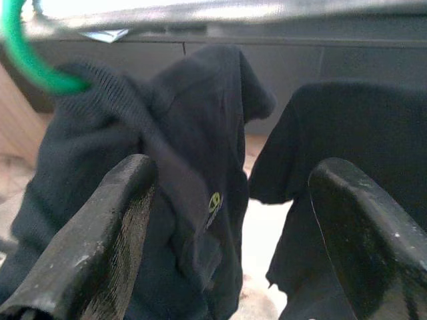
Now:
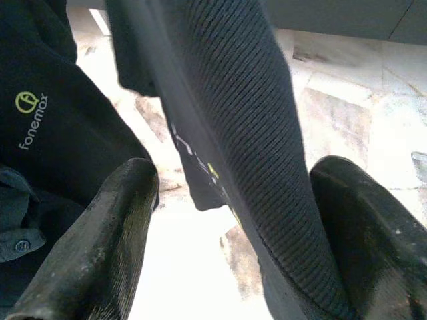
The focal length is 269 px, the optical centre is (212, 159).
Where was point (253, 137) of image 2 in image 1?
moved
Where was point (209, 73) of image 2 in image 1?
moved
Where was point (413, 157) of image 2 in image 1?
out of view
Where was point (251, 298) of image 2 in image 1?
out of view
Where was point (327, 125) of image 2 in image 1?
hidden
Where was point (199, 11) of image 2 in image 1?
moved
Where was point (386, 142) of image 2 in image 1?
out of view
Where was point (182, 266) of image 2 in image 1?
out of view
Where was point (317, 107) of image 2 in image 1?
hidden
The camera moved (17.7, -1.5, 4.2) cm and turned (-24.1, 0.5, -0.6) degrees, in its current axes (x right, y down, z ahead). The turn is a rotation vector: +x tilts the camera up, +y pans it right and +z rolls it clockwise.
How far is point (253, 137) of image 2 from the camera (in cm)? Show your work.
Match in image 1: it moved, so can't triangulate
Depth ≈ 6.2 cm
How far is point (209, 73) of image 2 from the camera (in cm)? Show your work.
Match in image 1: it moved, so can't triangulate
Depth ≈ 6.3 cm
